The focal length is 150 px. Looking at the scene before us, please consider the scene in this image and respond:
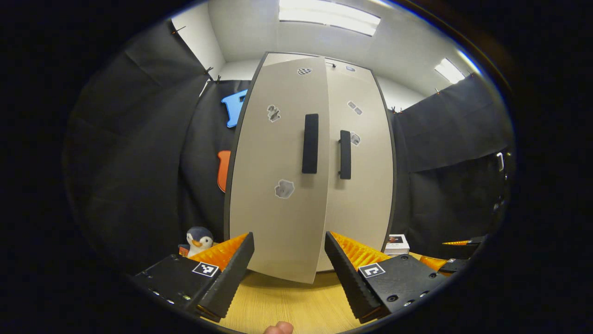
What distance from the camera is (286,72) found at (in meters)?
0.341

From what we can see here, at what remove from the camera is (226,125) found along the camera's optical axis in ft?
2.610

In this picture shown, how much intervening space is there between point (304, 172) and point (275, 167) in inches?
2.40

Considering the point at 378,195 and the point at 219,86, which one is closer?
the point at 378,195

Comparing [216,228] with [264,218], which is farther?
[216,228]

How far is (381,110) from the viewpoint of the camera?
1.269 feet

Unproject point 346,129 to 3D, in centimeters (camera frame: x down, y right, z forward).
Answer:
(-11.3, 12.8, 34.2)

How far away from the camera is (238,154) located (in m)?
0.322

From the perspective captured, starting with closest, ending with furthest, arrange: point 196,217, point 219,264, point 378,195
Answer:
point 219,264
point 378,195
point 196,217

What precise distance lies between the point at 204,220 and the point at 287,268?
62.5 cm

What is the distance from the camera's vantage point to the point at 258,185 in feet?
0.984

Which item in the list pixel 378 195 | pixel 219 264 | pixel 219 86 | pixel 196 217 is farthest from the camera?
pixel 219 86

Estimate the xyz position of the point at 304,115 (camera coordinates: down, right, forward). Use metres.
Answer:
(-0.132, 0.019, 0.300)

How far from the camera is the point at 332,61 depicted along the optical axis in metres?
0.394

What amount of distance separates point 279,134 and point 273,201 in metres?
0.157

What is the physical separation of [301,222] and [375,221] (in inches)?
9.10

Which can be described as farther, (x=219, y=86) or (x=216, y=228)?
(x=219, y=86)

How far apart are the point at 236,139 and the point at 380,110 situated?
0.437 meters

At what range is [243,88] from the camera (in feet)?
2.953

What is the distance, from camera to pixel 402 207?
2.781 feet

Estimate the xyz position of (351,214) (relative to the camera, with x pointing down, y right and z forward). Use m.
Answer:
(0.124, 0.136, 0.328)

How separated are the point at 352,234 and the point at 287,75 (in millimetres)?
518

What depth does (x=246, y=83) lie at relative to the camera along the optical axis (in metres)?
0.919
